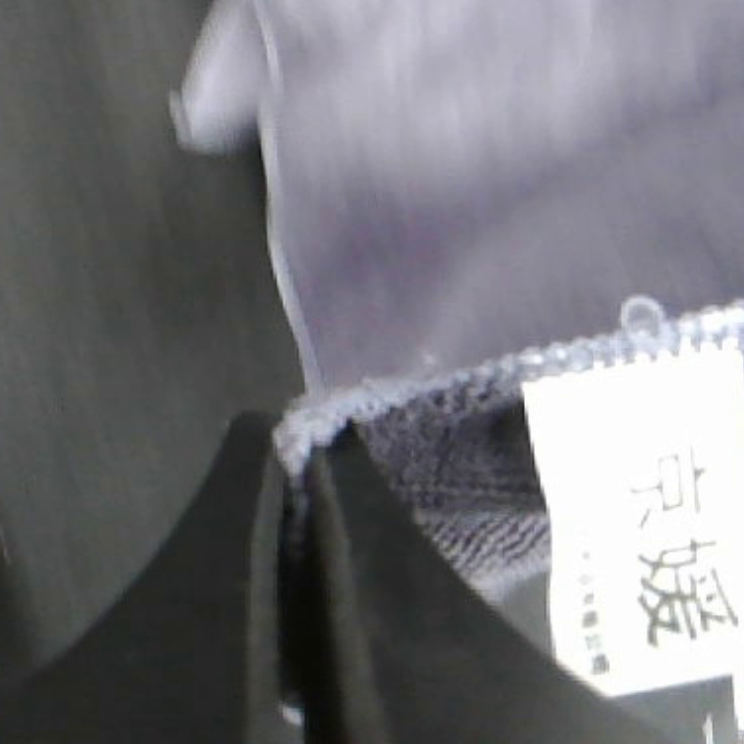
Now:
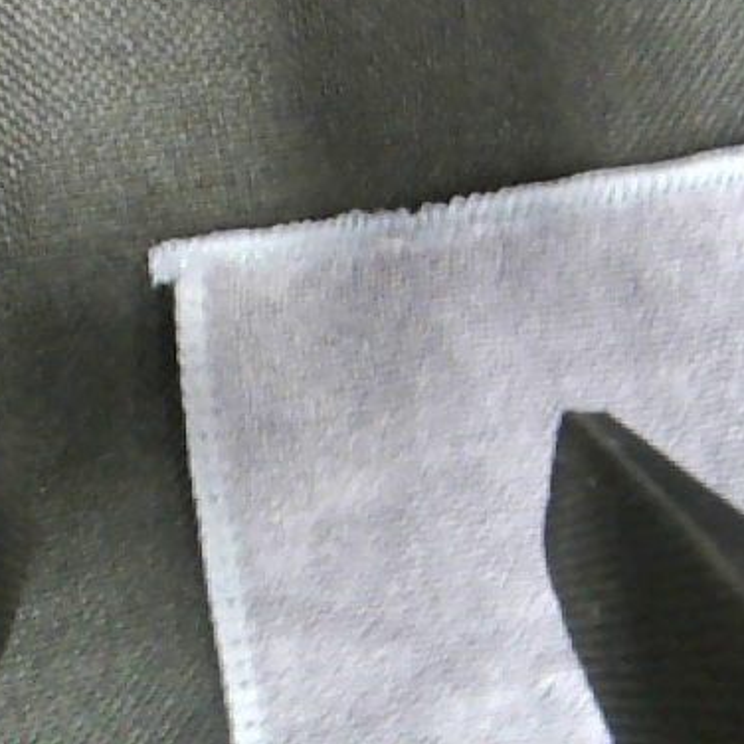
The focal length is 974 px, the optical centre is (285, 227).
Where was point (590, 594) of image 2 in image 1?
on the gripper
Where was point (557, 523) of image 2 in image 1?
on the gripper
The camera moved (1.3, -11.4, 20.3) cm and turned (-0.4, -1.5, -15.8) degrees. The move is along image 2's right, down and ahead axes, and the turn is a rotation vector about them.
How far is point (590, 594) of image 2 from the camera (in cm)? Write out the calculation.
In image 1: it moves with the camera, so can't triangulate
Depth ≈ 10.8 cm
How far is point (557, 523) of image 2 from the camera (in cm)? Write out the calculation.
In image 1: it moves with the camera, so can't triangulate
Depth ≈ 11.8 cm
